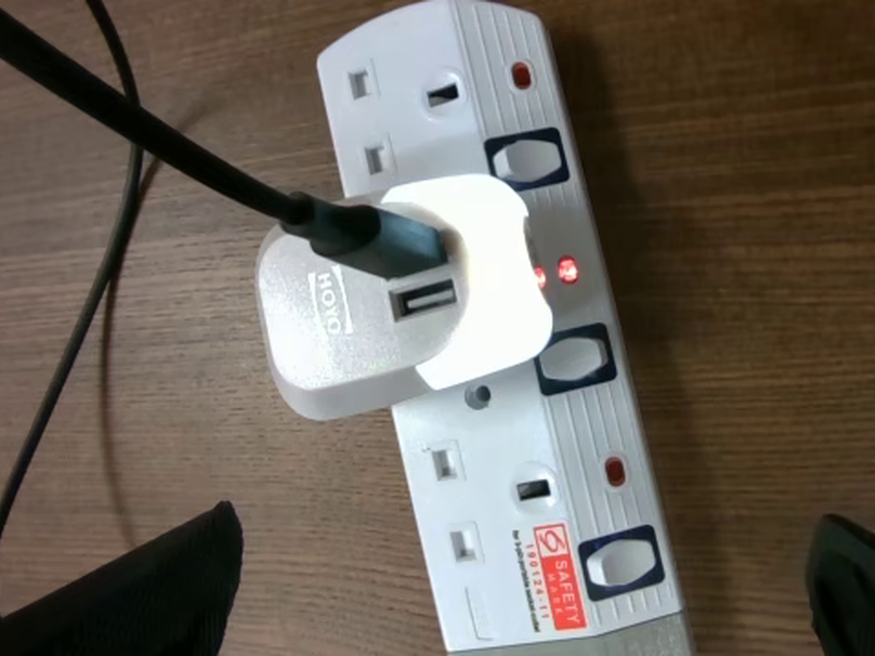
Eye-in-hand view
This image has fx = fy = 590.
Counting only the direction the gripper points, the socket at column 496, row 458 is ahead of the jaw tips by 0.056 m.
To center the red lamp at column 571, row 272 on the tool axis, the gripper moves 0.012 m right and 0.019 m up.
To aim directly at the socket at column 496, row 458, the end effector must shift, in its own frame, down.
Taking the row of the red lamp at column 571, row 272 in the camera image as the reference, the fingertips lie below it.
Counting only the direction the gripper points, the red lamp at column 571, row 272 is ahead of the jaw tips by 0.077 m.
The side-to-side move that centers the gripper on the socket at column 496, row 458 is 0.008 m left.
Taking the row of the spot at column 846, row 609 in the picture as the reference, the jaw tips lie above it.
